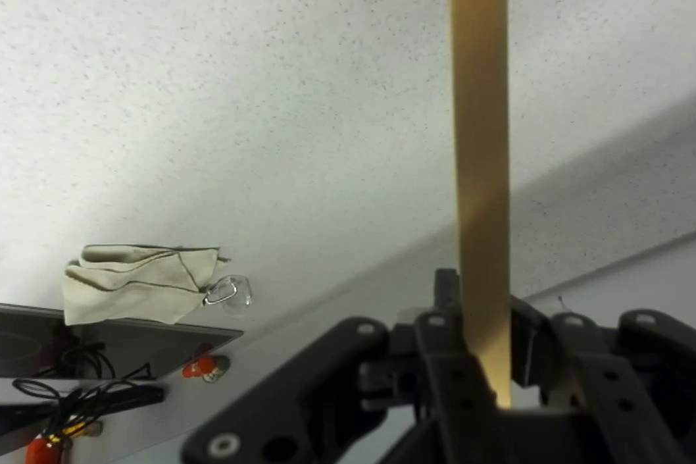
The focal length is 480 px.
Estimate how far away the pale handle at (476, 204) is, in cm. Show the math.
Real span ≈ 1.2 cm
Endpoints: (456, 204), (509, 204)
Apparent span = 509 − 456 = 53 px
Distance = focal length × real span ÷ apparent span = 480 × 1.2 ÷ 53 = 10.9 cm
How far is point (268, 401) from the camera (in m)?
0.096
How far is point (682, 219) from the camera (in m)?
0.430
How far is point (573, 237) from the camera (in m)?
0.489
